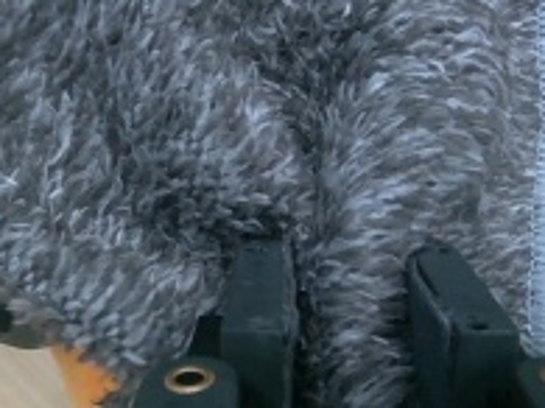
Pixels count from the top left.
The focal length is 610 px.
Say whether the cloth near (230, 90) is located less than 8 cm from the camera that shot this. Reply YES or NO.
NO.

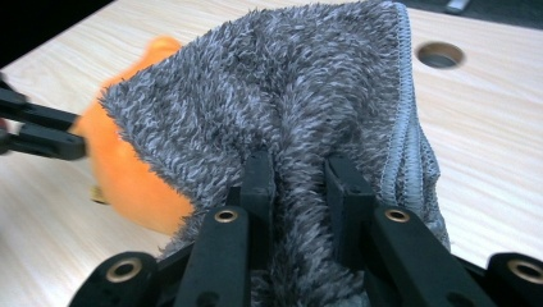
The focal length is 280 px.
Say whether pixel (441, 78) is located less than 43 cm from the camera that shot this. Reply YES or NO.
YES.

